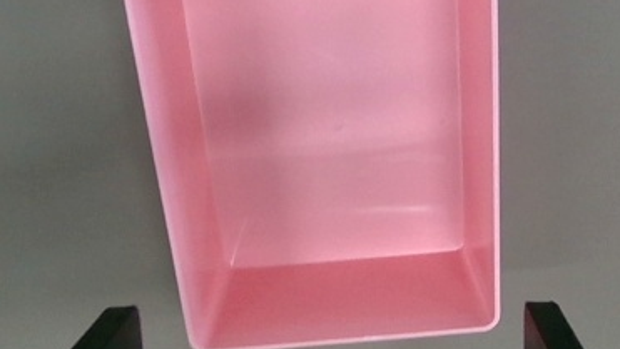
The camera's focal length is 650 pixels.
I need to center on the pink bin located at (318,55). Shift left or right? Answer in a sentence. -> To line up with the pink bin, the gripper must shift left.
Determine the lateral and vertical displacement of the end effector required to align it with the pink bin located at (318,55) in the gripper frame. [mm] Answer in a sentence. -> The sideways and vertical offset from the gripper's axis to the pink bin located at (318,55) is 33 mm to the left and 36 mm up.
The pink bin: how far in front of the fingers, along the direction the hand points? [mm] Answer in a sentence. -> Along the tool axis, the pink bin sits beyond the tool tip by 374 mm.
